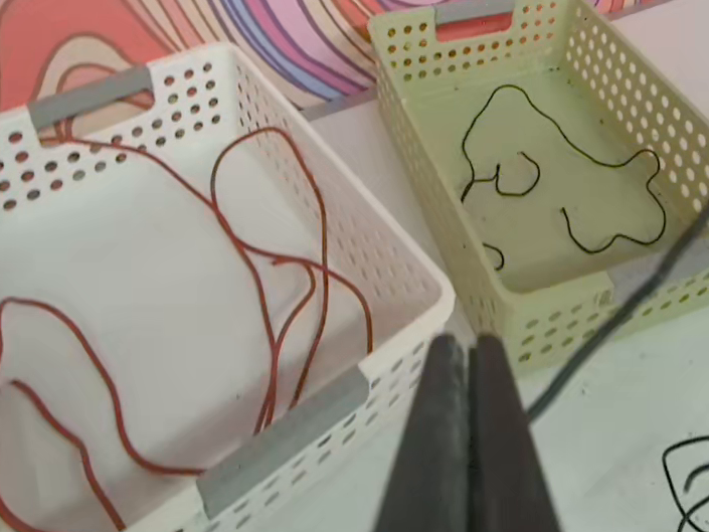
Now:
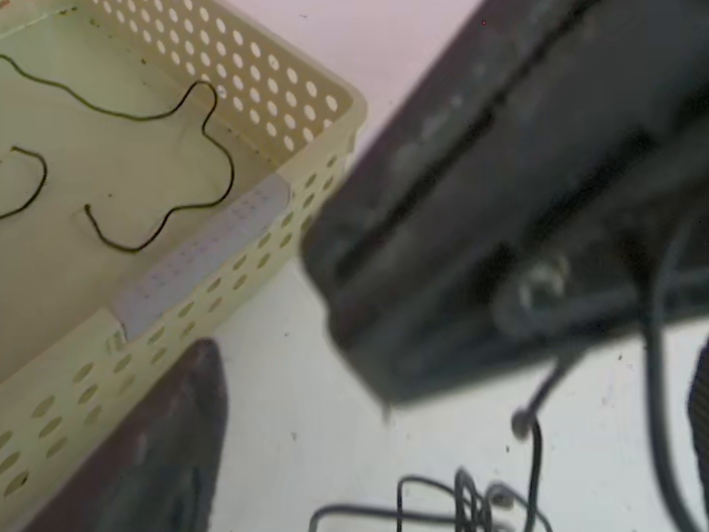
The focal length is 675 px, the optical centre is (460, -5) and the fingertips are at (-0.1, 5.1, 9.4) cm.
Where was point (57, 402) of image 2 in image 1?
[559, 318]
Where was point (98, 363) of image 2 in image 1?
[585, 307]
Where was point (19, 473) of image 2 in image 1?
[528, 351]
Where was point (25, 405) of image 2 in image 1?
[550, 308]
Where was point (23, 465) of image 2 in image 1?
[531, 347]
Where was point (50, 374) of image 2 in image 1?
[574, 295]
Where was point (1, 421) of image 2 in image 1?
[538, 310]
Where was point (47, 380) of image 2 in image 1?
[564, 299]
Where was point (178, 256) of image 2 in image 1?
[635, 265]
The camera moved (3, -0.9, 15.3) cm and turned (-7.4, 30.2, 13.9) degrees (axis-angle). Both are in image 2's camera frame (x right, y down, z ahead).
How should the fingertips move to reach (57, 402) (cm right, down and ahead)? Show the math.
In image 1: (559, 318)
Lens distortion: small
Without the rotation = (559, 318) rotated by (7.4, -30.2, -13.9) degrees = (264, 236)
Disparity in x = 264 − 57 = 207 px
Pixels from centre = 264 − 460 = -196 px
Depth = (focal length × move right − pixels from centre × move ahead) / disparity = (675 × 3 − (-196) × 15.3) / 207 = (2025 − (-2998.8)) / 207 = 5023.8 / 207 = 24.3 cm
Right of the camera ≈ -14.5 cm
Down from the camera ≈ 13.8 cm
Offset = (right, down, depth) − fingertips = (-14.5, 13.8, 24.3) − (-0.1, 5.1, 9.4) = (-14.4, 8.7, 14.9) cm
Would closing now pinch that exact spot? no
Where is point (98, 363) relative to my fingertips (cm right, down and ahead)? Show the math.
In image 1: (585, 307)
Lens distortion: small
Without the rotation = (585, 307) rotated by (7.4, -30.2, -13.9) degrees = (286, 216)
Disparity in x = 286 − 98 = 188 px
Pixels from centre = 286 − 460 = -174 px
Depth = (focal length × move right − pixels from centre × move ahead) / disparity = (675 × 3 − (-174) × 15.3) / 188 = (2025 − (-2662.2)) / 188 = 4687.2 / 188 = 24.9 cm
Right of the camera ≈ -13.4 cm
Down from the camera ≈ 12.7 cm
Offset = (right, down, depth) − fingertips = (-13.4, 12.7, 24.9) − (-0.1, 5.1, 9.4) = (-13.3, 7.6, 15.5) cm
Would closing now pinch that exact spot? no
